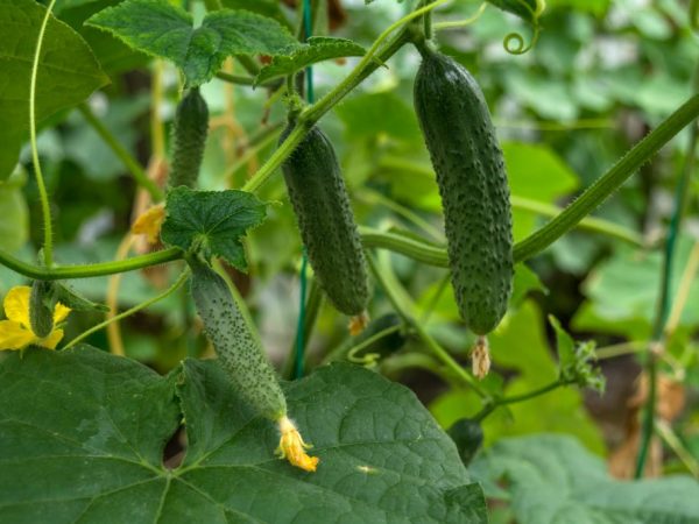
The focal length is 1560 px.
100 cm: is the hanging cucumber at <468, 188> farther than that from the camera?
(A) No
(B) Yes
Answer: (A) No
Work out how far the spot at <26, 359> is from the camera's viewpoint.
(A) 89.8 cm
(B) 61.1 cm
Answer: (B) 61.1 cm
what depth is the spot at <313, 151> at
(A) 93.2 cm
(B) 60.9 cm
Answer: (B) 60.9 cm
How far away from the viewer does the yellow cucumber flower at <295, 446> sit?
(A) 20.5 cm
(B) 41.0 cm
(C) 58.0 cm
(D) 29.0 cm
Answer: (C) 58.0 cm
Using depth, how far is the yellow cucumber flower at <295, 446> from the hanging cucumber at <468, 188>?
(A) 7.2 cm
(B) 11.8 cm
(C) 32.2 cm
(D) 19.5 cm
Answer: (B) 11.8 cm
